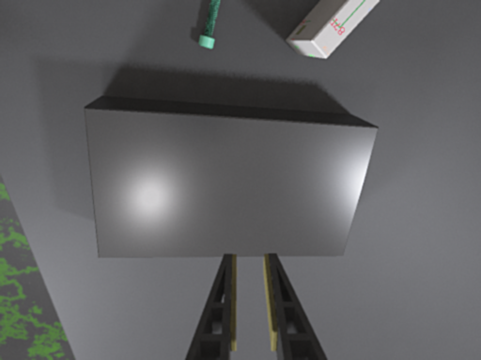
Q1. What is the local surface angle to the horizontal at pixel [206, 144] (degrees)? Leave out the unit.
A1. 0

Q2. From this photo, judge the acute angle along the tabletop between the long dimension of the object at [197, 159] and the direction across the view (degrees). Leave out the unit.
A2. 6

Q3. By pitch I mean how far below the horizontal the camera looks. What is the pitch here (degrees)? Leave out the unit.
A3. 65

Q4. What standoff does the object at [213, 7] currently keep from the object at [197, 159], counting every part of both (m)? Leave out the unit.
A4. 0.037

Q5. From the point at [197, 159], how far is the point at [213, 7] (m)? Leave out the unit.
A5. 0.095

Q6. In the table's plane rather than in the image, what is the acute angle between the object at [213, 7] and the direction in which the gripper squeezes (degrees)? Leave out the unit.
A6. 74

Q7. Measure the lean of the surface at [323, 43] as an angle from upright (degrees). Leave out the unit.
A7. 89

